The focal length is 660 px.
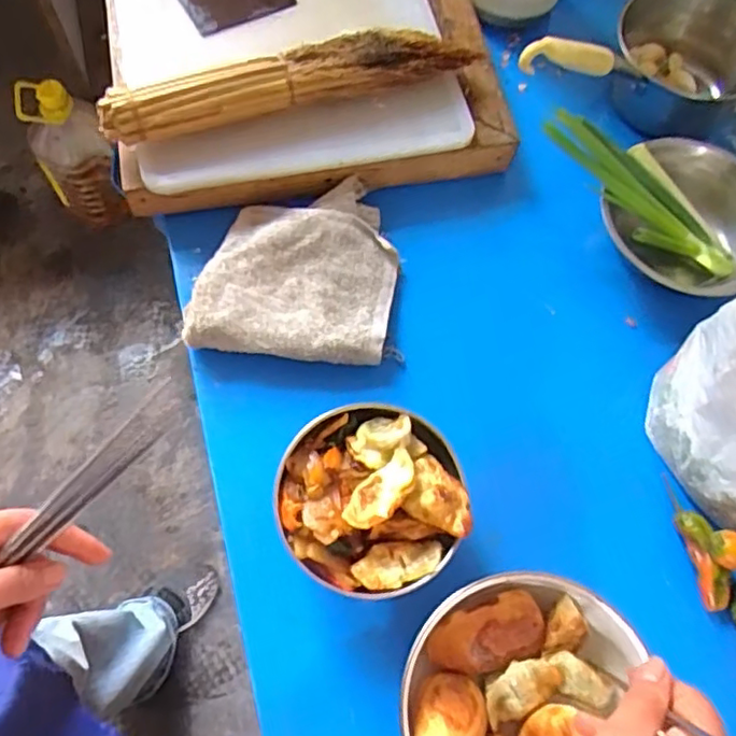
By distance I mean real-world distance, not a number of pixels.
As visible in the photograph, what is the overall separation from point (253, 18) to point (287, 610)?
56.4 centimetres

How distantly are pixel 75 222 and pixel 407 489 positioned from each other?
4.068 feet

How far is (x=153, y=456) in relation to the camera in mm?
1282

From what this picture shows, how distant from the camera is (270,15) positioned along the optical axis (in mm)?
661

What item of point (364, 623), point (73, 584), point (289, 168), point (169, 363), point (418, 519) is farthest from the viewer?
point (169, 363)

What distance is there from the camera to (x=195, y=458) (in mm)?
1289

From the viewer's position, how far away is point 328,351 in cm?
57.1

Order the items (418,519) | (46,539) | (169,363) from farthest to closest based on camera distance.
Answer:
1. (169,363)
2. (418,519)
3. (46,539)

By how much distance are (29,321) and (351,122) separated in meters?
1.027

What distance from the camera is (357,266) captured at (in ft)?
1.994

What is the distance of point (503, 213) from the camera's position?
26.16 inches

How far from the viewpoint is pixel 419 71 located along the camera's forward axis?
0.616 m

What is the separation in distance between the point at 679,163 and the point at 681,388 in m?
0.227

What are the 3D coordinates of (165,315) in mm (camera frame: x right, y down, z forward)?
(-421, -108, 1375)

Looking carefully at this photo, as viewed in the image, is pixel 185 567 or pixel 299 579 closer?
pixel 299 579

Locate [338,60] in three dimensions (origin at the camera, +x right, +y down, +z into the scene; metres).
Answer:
(-0.027, -0.278, 0.599)

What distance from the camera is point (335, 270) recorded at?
602mm

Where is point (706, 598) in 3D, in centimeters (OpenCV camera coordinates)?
(27.0, 18.4, 52.8)

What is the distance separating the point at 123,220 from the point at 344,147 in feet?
3.037

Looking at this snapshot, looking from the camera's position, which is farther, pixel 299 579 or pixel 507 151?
pixel 507 151

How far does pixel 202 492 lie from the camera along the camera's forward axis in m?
1.272

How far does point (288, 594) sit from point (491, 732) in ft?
0.643

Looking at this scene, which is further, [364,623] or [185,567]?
[185,567]
